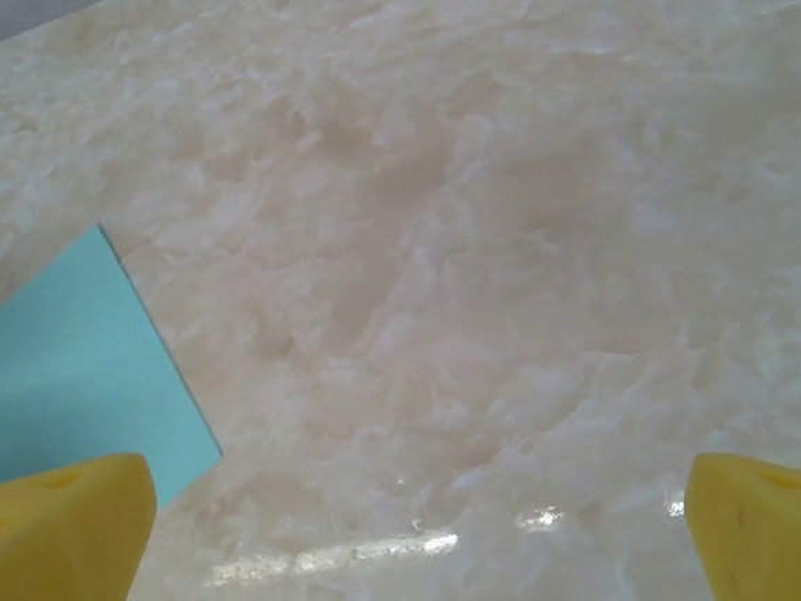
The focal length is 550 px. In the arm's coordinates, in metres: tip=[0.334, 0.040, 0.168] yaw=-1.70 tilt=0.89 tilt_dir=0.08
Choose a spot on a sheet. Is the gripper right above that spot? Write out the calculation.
Sheet: pixel (70, 365)
Going straight down, the gripper lands at: (510, 500)
Gap right in the picture ≈ -0.250 m
Gap up in the picture ≈ 0.074 m
Picture right, in the arm's axes = (cos(yaw), sin(yaw)) = (cos(-1.70), sin(-1.70)) = (-0.129, -0.992)
Picture up, in the arm's axes = (-sin(yaw), cos(yaw)) = (0.992, -0.129)
Move = gap right · picture right + gap up · picture up = -0.250 · (-0.129, -0.992) + 0.074 · (0.992, -0.129) = (0.106, 0.238) m
New position = tip + move = (0.334, 0.040) + (0.106, 0.238) = (0.440, 0.278) m
Length of the move = √(0.106² + 0.238²) = 0.261 m
Lined up (within 0.02 m)? 0.261 ≥ 0.02, so no
